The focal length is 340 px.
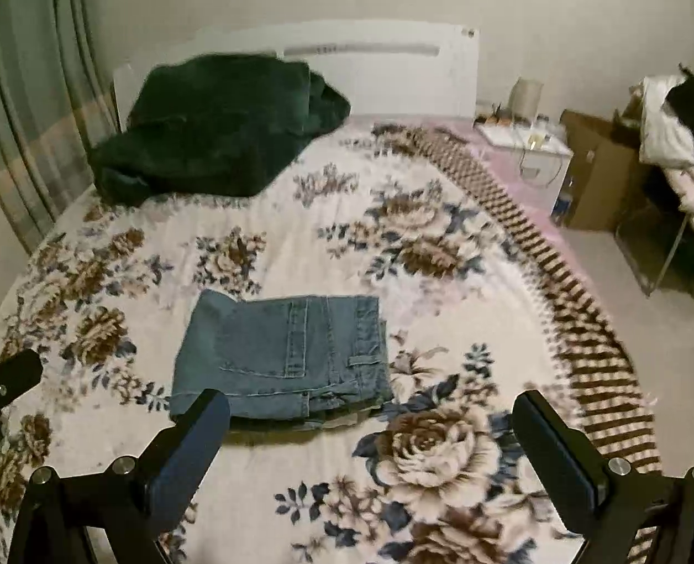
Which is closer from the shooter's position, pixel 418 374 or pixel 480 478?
pixel 480 478

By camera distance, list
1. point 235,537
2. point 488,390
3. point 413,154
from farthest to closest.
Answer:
point 413,154, point 488,390, point 235,537

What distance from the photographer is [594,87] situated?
1.282 m

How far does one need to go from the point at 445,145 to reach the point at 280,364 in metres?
0.957

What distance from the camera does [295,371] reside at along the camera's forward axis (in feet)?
1.331

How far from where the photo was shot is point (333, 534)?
0.337 m

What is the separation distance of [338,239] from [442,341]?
32.3cm

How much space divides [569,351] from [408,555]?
1.362 feet

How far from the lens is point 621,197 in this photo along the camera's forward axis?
132.6cm

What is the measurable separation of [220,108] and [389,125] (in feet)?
2.076

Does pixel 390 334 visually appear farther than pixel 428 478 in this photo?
Yes

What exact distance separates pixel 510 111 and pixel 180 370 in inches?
69.32

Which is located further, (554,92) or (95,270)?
(554,92)

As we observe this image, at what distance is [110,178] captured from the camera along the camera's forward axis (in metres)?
0.820

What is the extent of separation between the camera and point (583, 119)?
1.361m

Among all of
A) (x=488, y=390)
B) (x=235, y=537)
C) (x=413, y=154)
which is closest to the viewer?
(x=235, y=537)

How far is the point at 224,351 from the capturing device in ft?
1.395

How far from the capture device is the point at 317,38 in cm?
116.8

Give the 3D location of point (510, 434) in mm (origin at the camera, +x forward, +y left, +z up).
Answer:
(406, -229, -216)

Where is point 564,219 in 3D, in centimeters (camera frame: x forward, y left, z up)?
(154.0, -116.2, 34.8)

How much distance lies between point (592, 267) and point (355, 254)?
1.366 meters

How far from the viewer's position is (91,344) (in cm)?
53.3

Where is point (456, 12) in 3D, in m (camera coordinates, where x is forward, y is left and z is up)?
(1.100, -0.455, 1.208)
